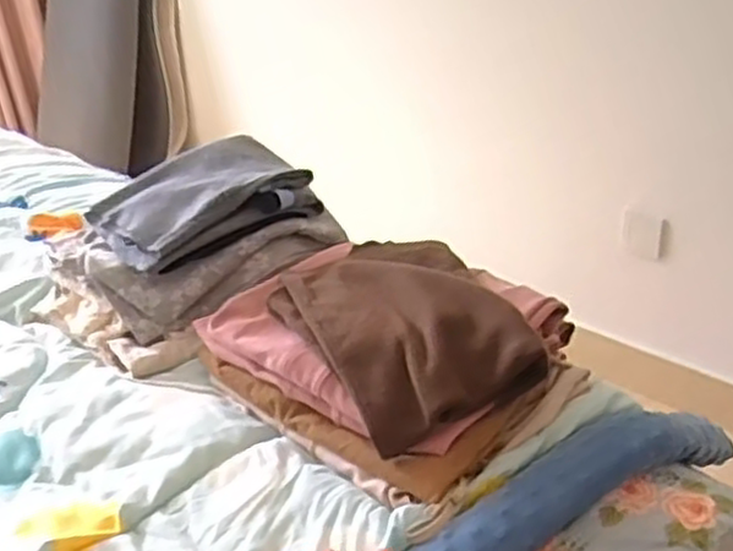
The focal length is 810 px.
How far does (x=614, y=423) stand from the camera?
0.70 metres

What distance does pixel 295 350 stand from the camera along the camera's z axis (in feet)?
2.43

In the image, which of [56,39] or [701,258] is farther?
[56,39]

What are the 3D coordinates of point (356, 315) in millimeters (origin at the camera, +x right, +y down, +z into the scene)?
(-9, 37, 742)

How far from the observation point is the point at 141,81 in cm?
248.0

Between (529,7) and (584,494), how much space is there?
4.211 feet

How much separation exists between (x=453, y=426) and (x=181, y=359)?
0.34 meters

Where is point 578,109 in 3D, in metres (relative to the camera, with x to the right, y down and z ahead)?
(0.425, -0.330, 1.630)

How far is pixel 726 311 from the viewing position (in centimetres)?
151.3

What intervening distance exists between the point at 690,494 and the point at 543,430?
0.460ft

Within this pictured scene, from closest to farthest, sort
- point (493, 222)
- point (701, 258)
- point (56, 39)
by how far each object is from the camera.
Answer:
1. point (701, 258)
2. point (493, 222)
3. point (56, 39)

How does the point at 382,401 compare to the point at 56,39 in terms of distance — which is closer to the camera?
the point at 382,401

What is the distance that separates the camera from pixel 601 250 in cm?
168.9

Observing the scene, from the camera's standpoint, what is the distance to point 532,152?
5.806 feet

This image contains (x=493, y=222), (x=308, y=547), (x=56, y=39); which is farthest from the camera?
(x=56, y=39)

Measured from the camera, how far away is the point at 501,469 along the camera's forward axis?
0.67m

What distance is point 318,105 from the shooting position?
2302 millimetres

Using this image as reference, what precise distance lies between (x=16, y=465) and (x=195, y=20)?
1.92 m

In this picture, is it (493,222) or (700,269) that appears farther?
(493,222)

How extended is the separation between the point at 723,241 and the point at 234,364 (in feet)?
3.35

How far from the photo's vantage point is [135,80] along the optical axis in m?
2.45

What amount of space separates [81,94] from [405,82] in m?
1.00

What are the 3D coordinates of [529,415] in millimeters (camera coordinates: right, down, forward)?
(146, 125, 711)
